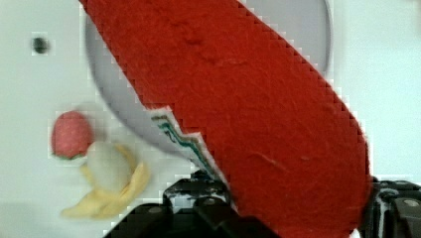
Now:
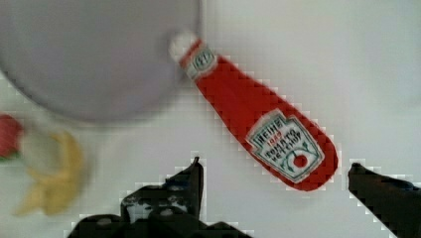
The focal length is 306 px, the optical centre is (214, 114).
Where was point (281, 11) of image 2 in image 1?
out of view
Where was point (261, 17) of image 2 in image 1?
out of view
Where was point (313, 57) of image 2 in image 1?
out of view
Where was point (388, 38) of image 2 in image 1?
out of view
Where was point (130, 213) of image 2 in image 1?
on the gripper
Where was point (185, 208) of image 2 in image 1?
on the gripper
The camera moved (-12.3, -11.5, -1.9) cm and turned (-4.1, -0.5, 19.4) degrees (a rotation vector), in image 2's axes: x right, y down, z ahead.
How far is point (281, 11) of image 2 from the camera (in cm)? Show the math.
Match in image 1: out of view, so can't triangulate
Estimated depth ≈ 35.4 cm
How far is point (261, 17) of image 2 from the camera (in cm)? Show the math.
Match in image 1: out of view, so can't triangulate
Estimated depth ≈ 35.4 cm
